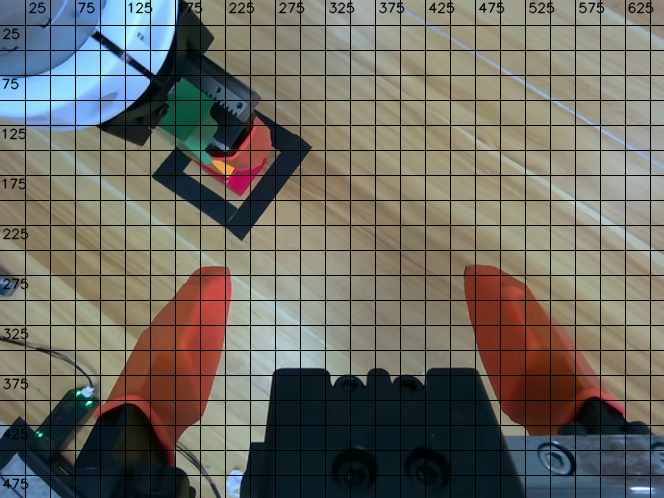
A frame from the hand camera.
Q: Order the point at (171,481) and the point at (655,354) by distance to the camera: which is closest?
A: point at (171,481)
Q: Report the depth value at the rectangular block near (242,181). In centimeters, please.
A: 34.7
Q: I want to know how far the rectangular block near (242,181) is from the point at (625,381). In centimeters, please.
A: 35.3
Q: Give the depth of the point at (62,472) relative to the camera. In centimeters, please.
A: 31.9
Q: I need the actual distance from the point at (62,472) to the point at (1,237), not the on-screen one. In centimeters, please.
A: 20.9
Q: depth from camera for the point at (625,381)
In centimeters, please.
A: 32.2
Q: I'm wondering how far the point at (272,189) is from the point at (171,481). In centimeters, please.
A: 29.7
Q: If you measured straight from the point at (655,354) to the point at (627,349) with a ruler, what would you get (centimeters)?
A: 2.2
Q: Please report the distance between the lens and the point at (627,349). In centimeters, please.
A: 32.5
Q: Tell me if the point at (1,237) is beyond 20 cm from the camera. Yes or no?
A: yes
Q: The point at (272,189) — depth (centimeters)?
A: 35.4
